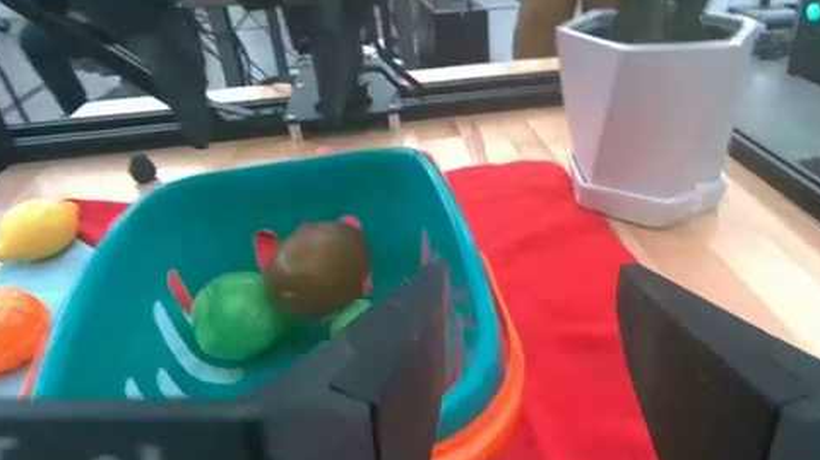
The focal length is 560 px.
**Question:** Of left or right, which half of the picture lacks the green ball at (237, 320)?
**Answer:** right

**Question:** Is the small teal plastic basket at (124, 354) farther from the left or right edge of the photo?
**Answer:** right

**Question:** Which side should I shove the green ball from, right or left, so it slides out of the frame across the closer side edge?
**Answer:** right

